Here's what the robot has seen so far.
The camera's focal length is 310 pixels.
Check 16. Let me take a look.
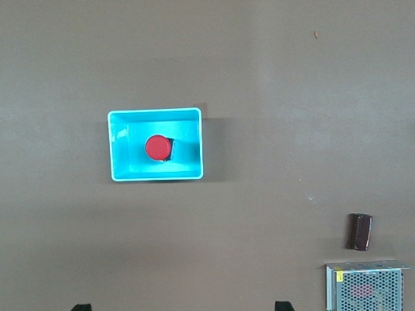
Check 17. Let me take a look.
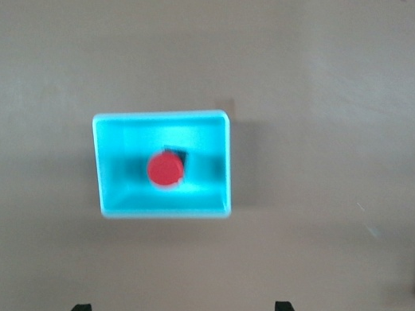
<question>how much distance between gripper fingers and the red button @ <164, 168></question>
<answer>7.2 inches.</answer>
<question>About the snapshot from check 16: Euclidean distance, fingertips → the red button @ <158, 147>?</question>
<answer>13.3 inches.</answer>
